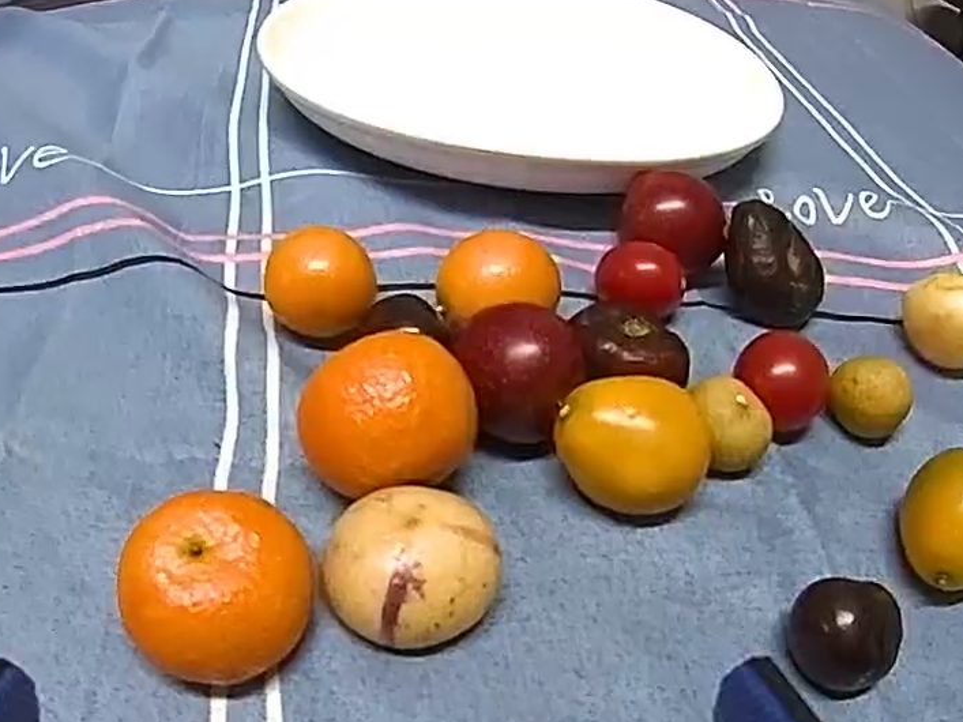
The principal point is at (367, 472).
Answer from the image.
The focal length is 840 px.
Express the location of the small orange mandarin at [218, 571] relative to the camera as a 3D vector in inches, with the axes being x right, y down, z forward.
(-1.3, 1.2, 6.8)
